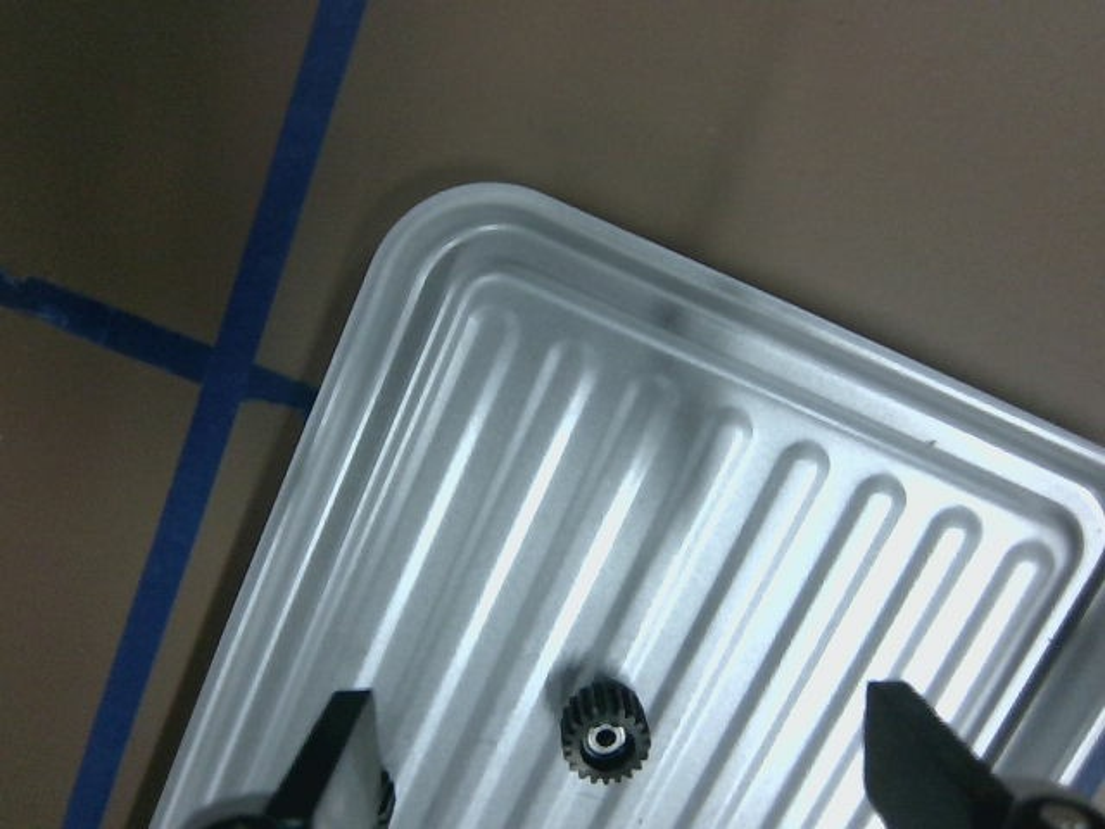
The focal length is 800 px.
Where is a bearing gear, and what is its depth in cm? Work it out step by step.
Pixel: (605, 726)
Edge pixels: (606, 681), (606, 783)
Size in pixels = 783 - 681 = 102 px
Real size: about 2.4 cm
Depth = focal length * real size / size in pixels = 800 * 2.4 / 102 = 18.8 cm
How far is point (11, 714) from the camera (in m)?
0.211
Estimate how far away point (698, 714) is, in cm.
20.5
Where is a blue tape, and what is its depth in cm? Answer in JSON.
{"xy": [335, 26], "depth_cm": 18.0}
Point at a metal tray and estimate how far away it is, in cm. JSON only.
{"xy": [589, 458], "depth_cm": 19.4}
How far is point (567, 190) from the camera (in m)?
0.185
